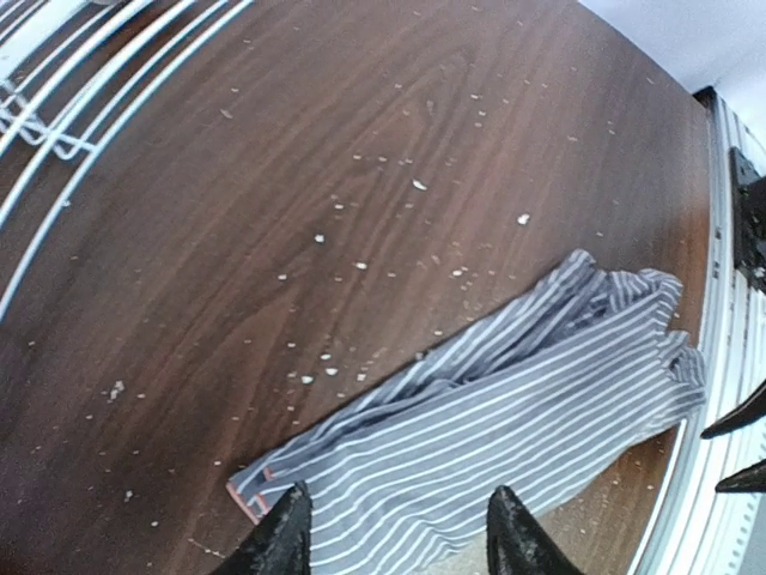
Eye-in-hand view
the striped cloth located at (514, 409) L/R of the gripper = Right.
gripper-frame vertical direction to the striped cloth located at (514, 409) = Down.
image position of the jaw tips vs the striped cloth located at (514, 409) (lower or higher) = Lower.
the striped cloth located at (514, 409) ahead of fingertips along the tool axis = 8.4 centimeters.
